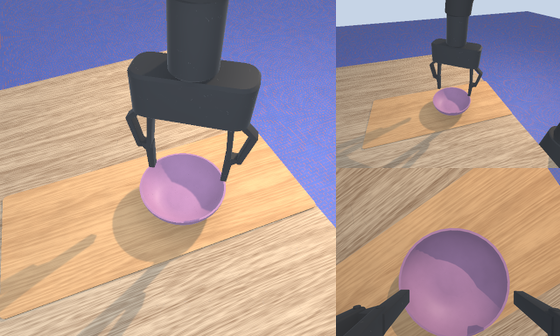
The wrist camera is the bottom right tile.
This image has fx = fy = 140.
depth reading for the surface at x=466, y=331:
19.1 cm
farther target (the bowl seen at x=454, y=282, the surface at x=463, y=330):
the bowl seen at x=454, y=282
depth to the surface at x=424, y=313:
20.6 cm
